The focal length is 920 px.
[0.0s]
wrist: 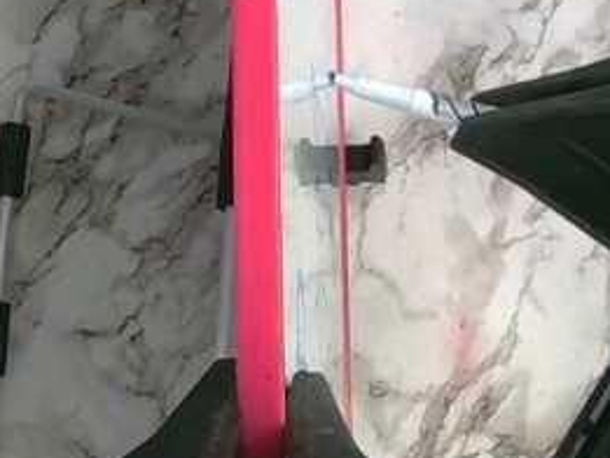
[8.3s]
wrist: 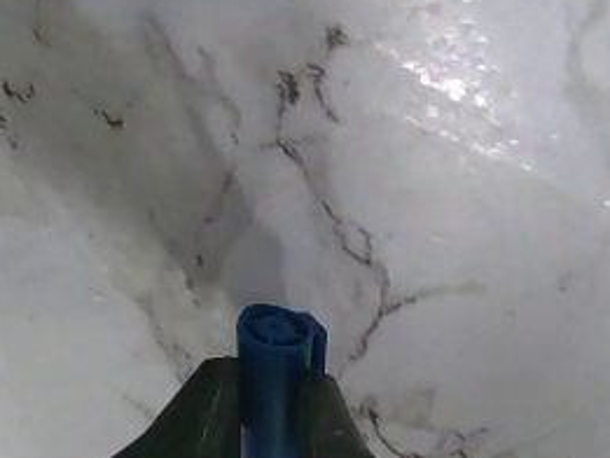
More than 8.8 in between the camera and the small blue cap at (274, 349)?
No.
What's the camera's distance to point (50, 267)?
5.9 in.
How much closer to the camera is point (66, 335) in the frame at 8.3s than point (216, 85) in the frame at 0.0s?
9.1 in.
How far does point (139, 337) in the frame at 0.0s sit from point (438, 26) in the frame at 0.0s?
9.4 in.
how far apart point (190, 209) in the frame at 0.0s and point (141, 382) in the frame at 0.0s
2.9 in.
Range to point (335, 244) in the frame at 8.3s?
6.1 in.
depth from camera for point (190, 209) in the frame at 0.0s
14.8 in.
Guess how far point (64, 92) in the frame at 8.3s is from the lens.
5.2 in.
